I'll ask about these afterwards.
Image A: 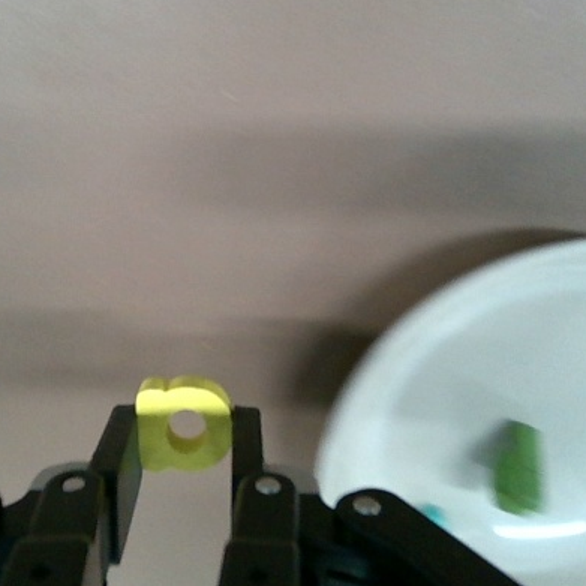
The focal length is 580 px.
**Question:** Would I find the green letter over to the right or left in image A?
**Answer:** right

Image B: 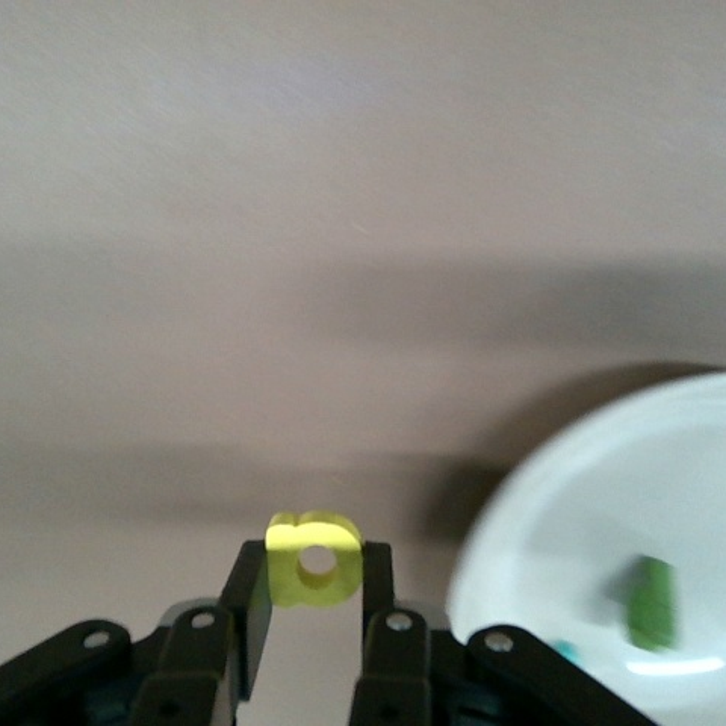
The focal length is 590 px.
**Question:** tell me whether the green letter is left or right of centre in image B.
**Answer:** right

